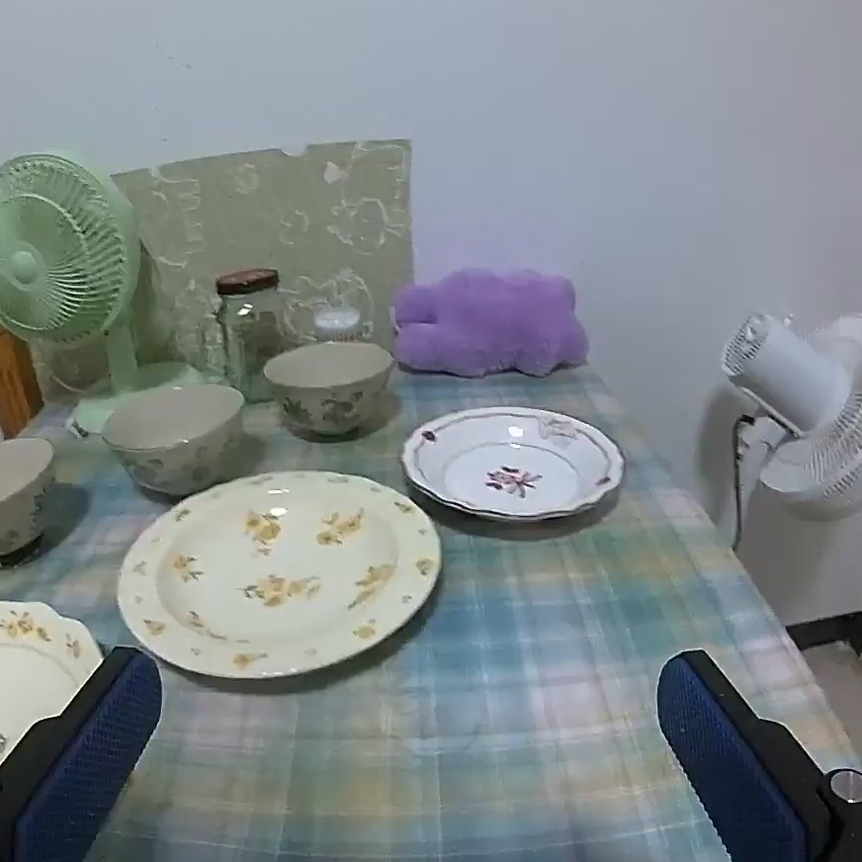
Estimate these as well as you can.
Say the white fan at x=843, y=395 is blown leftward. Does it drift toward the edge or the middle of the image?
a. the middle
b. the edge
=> a. the middle
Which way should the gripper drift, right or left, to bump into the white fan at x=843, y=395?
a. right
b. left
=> a. right
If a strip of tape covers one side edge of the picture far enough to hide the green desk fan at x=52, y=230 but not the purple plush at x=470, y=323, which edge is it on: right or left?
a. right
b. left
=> b. left
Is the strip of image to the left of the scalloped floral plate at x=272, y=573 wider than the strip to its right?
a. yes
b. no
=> b. no
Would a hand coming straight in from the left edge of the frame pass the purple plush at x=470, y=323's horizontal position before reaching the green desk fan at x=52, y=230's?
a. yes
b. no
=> b. no
